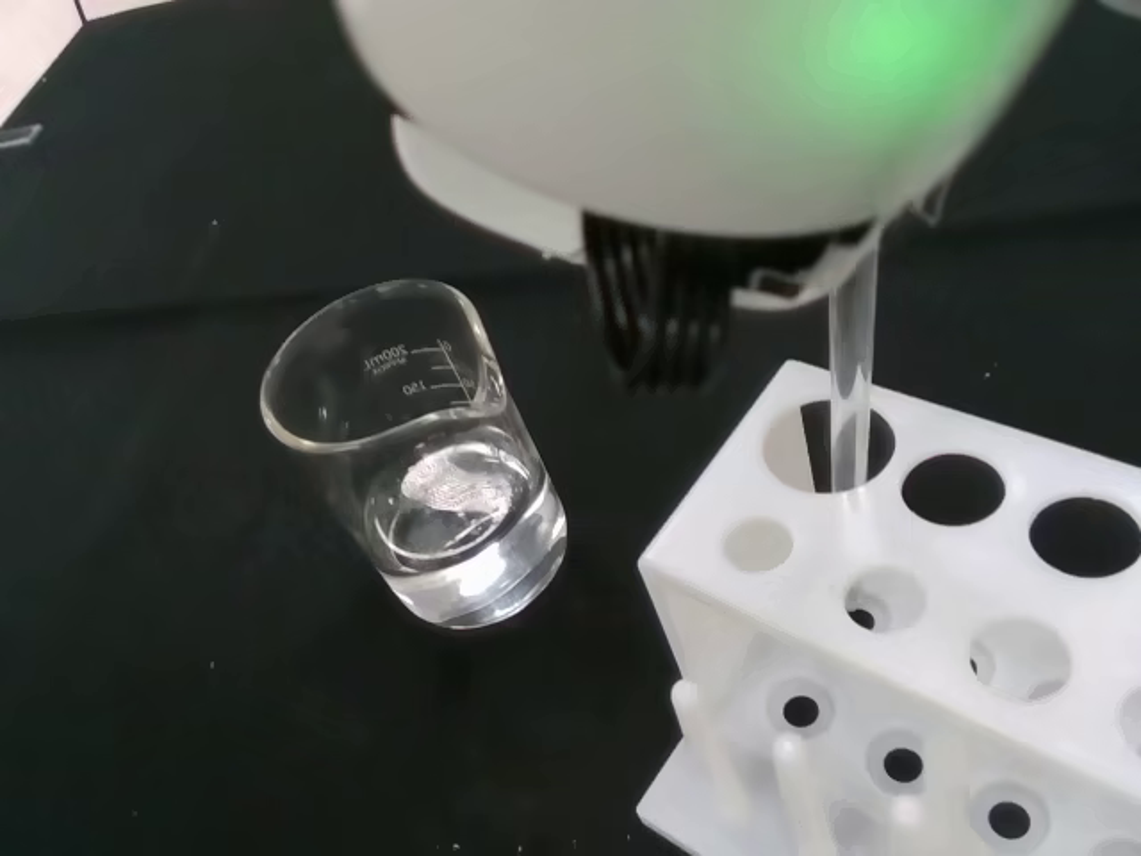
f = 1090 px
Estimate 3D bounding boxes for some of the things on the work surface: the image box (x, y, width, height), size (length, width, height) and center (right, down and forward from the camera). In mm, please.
1. clear glass beaker: [260, 280, 307, 350]; [66, 66, 99]; [-44, 13, 345] mm

